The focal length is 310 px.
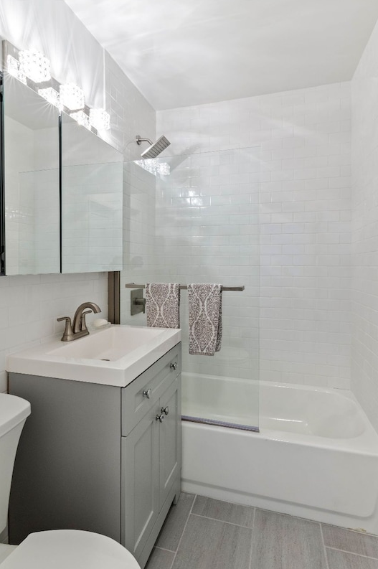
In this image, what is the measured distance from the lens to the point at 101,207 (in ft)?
5.97

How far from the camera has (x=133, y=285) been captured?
81.1 inches

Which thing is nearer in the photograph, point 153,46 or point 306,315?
point 153,46

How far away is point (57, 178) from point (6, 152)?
0.28 m

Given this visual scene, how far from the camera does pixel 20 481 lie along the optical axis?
1.28 meters

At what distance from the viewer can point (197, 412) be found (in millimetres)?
1910

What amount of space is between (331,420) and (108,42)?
2.87 meters

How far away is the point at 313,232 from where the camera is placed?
7.75 ft

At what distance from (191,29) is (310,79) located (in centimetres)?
99

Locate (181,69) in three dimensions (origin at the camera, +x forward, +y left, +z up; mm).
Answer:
(2085, 52, 1475)

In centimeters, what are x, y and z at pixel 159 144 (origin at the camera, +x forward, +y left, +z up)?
(218, 21, 99)

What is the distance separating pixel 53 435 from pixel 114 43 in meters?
2.14

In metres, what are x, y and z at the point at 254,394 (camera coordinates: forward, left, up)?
(1.94, -0.41, -0.69)

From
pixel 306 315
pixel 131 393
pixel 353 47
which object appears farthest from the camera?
pixel 306 315

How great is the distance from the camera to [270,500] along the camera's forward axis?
168 centimetres

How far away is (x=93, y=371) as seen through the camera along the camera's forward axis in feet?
3.79

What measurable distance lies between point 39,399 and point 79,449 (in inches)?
9.7

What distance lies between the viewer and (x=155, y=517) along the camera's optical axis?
143 cm

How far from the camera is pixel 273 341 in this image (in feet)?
8.17

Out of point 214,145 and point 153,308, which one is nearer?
point 153,308

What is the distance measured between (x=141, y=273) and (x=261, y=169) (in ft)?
4.22

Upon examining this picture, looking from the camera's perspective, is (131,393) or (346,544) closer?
(131,393)

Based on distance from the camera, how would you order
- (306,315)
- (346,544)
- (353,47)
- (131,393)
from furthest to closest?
(306,315), (353,47), (346,544), (131,393)
